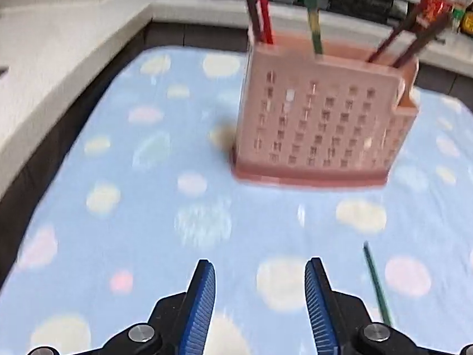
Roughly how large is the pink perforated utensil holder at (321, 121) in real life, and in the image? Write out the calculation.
True size ~ 15.6 cm
Edge pixels: (317, 187), (338, 41)
Apparent size = sqrt((338 - 317)**2 + (187 - 41)**2) = 148 px
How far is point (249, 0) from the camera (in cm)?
23.2
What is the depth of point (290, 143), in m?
0.330
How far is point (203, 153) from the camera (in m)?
0.375
